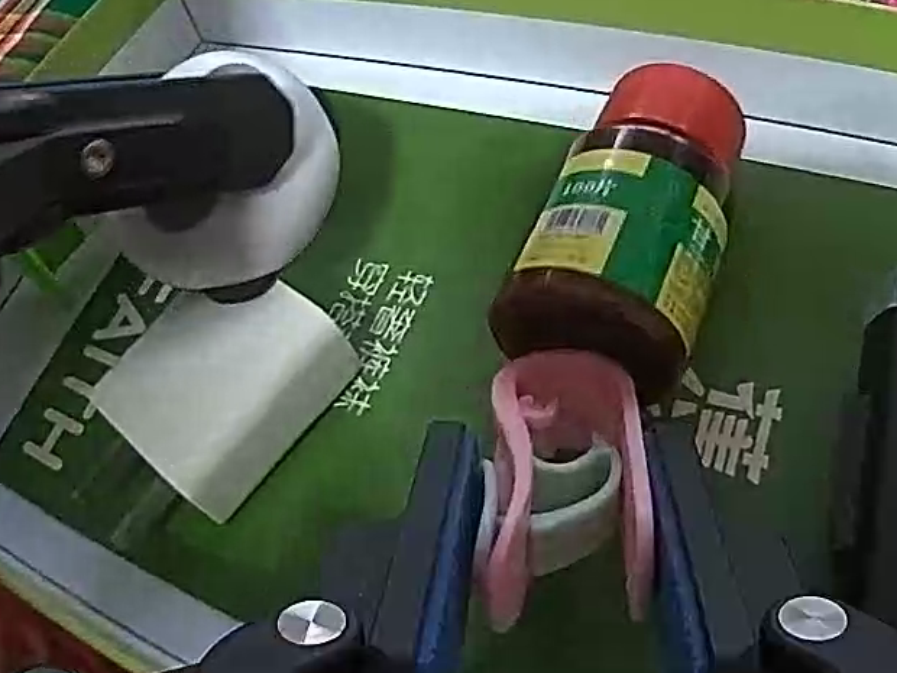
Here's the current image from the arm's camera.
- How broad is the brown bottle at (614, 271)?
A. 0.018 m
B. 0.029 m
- B. 0.029 m
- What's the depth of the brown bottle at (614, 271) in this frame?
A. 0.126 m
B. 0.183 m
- A. 0.126 m
